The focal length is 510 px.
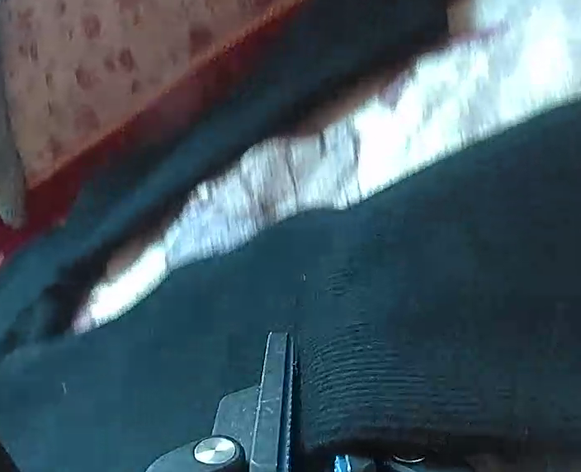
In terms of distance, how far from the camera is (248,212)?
0.797 ft

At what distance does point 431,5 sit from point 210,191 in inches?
6.34

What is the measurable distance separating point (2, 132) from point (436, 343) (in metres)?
0.680

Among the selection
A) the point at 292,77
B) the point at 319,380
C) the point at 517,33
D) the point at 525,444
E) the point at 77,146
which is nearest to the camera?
the point at 525,444

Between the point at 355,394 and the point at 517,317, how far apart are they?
0.117 feet

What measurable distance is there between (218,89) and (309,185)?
25.8 cm

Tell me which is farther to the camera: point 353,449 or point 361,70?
point 361,70

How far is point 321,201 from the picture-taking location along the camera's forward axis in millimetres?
214

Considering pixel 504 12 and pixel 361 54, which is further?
pixel 361 54

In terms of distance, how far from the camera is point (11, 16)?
53.9cm

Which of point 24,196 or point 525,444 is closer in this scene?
point 525,444

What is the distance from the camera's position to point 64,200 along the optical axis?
60.3 centimetres

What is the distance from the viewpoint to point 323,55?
11.06 inches

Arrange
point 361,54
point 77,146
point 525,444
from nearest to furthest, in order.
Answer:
point 525,444, point 361,54, point 77,146

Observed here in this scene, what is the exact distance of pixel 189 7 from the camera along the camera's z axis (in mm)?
437

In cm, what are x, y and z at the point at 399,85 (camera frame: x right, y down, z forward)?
(5.2, -7.2, 23.4)

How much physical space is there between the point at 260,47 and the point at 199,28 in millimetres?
71

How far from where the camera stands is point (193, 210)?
28.4cm

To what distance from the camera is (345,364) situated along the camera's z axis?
10.0 centimetres

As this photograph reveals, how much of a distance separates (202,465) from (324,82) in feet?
0.745

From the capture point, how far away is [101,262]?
1.118 feet

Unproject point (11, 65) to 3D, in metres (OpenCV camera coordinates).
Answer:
(-0.371, -0.223, 0.575)

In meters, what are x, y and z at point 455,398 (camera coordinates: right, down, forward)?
(0.029, 0.029, 0.084)
